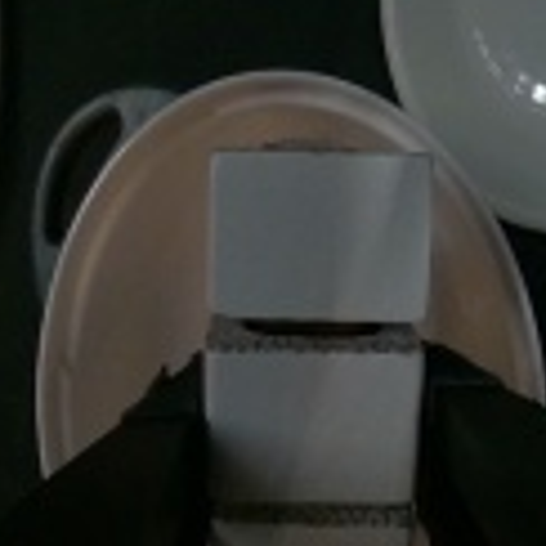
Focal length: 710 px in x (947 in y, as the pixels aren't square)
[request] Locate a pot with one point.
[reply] (51, 194)
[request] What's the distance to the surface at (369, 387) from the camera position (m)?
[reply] 0.107m
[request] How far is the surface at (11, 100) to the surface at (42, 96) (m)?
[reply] 0.011m
